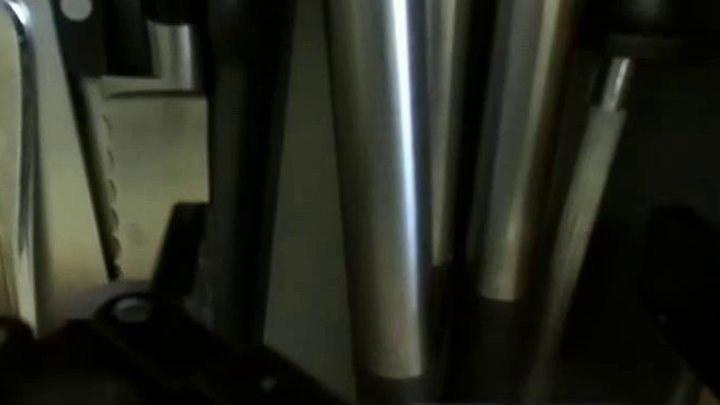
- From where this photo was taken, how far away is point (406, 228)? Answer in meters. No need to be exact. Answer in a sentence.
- Measured from the camera, point (406, 228) is 0.17 meters away.
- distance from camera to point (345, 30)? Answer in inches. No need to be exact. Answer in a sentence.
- Point (345, 30) has a depth from the camera of 6 inches.
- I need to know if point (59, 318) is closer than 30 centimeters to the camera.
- yes
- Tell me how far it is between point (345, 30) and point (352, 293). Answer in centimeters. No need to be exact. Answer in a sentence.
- The Euclidean distance from point (345, 30) to point (352, 293) measures 6 centimeters.
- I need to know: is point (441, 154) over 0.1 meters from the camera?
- yes
